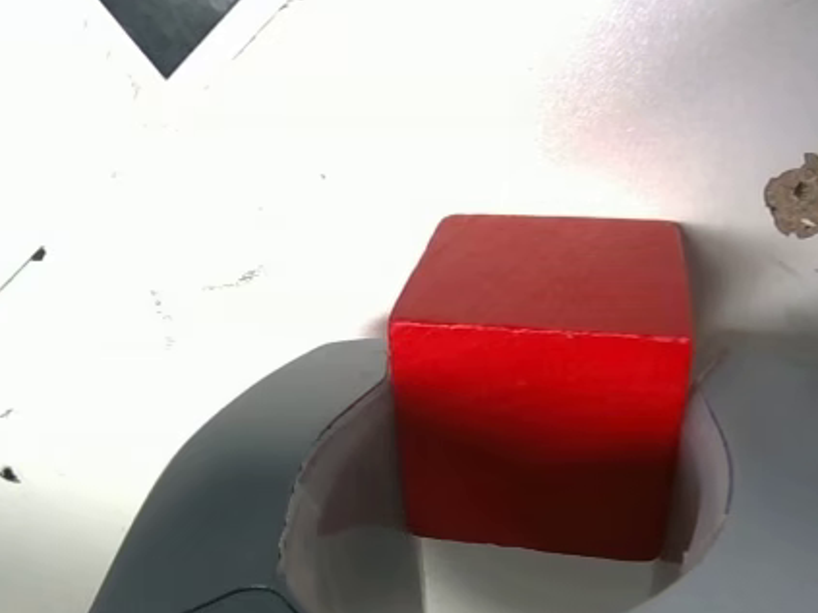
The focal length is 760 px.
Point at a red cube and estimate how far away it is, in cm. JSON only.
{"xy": [540, 339], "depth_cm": 9.6}
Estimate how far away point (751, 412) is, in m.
0.089
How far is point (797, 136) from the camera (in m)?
0.112
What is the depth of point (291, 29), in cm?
12.1
